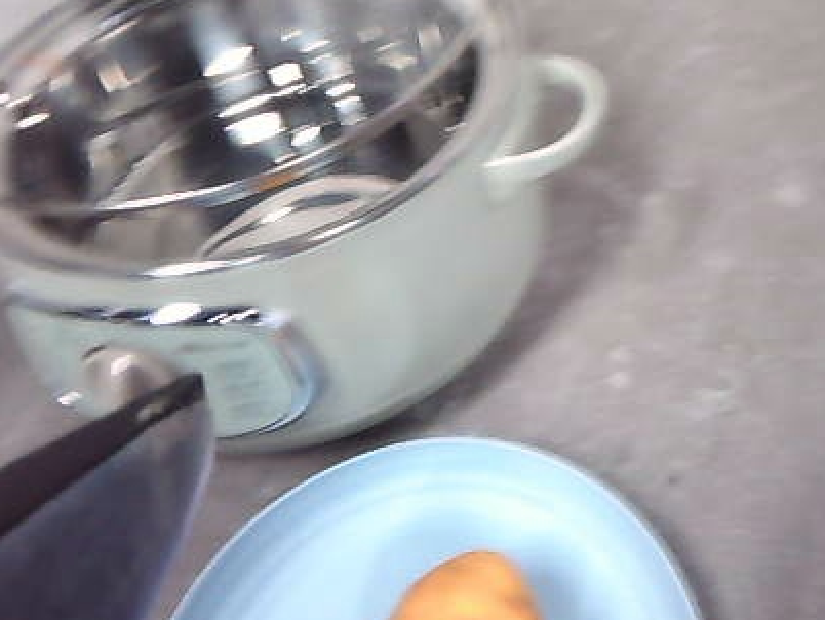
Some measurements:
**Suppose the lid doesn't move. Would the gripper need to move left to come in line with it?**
Yep

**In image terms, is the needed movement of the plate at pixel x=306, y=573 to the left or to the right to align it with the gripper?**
right

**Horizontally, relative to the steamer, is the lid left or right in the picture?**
left

